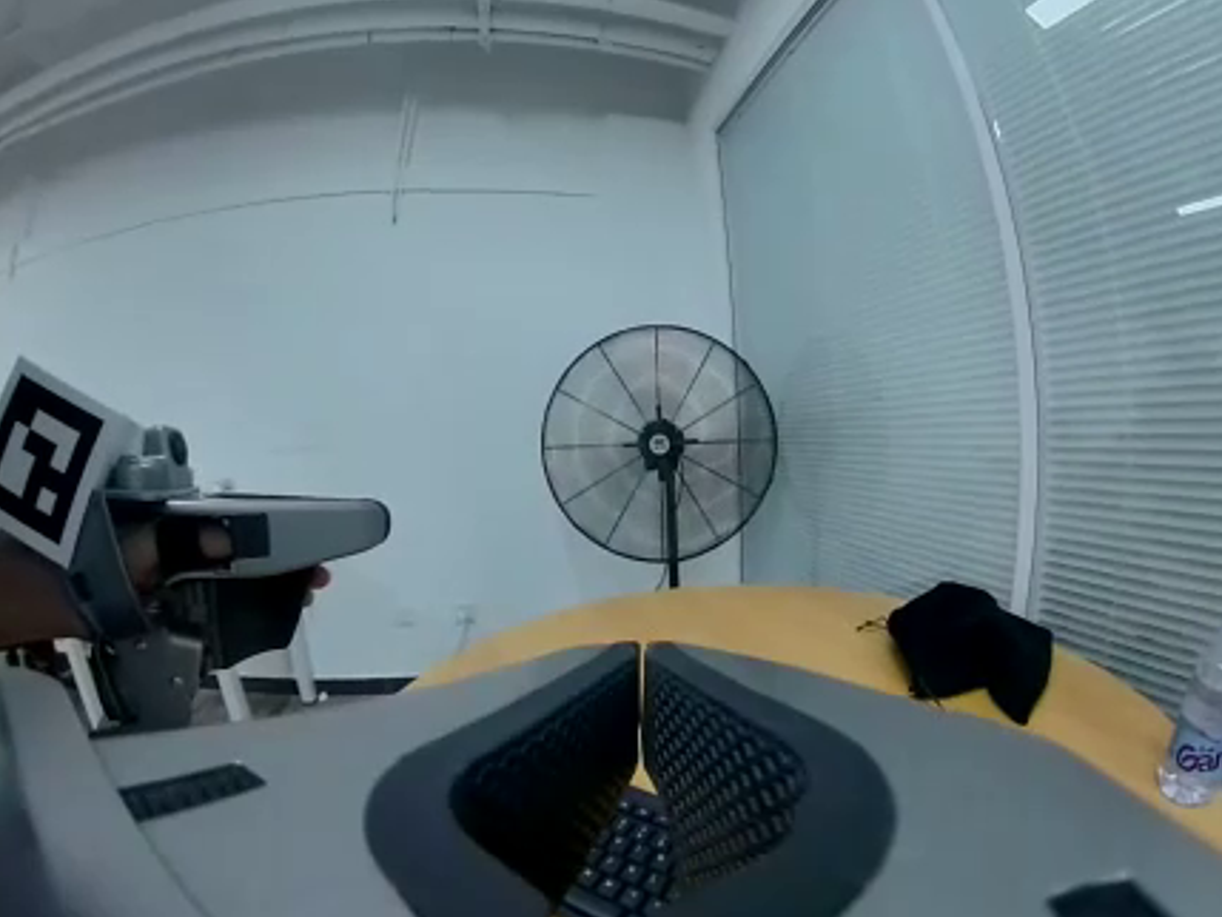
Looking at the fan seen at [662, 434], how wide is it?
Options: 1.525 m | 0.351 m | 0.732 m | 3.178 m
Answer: 0.732 m
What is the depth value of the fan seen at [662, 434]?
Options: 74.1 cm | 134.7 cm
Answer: 134.7 cm
